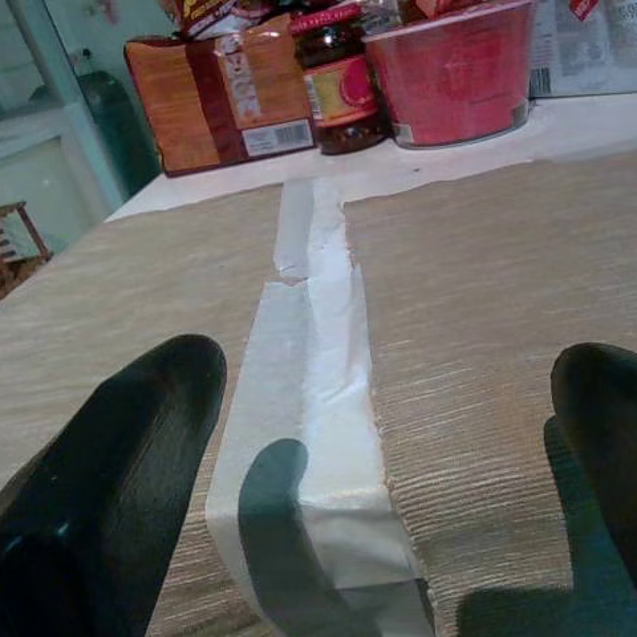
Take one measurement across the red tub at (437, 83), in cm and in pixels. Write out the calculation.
Physical size ≈ 10.2 cm
Edge pixels: (386, 98), (527, 58)
Size in pixels = √((527 - 386)² + (98 - 58)²) = 147 px
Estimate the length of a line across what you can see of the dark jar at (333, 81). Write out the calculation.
Physical size ≈ 5.2 cm
Edge pixels: (306, 88), (368, 73)
Size in pixels = √((368 - 306)² + (88 - 73)²) = 64 px
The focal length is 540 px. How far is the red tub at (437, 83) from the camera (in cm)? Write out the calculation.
Distance = focal length · physical size / size in pixels = 540 · 10.2 / 147 = 37.5 cm
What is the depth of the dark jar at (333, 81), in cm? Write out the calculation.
Distance = focal length · physical size / size in pixels = 540 · 5.2 / 64 = 43.9 cm
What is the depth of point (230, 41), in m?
0.460
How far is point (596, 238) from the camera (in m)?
0.206
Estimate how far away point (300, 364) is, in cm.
17.4
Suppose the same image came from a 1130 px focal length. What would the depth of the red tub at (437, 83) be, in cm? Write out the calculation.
Distance = focal length · physical size / size in pixels = 1130 · 10.2 / 147 = 78.4 cm
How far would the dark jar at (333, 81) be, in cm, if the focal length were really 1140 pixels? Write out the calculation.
Distance = focal length · physical size / size in pixels = 1140 · 5.2 / 64 = 92.6 cm
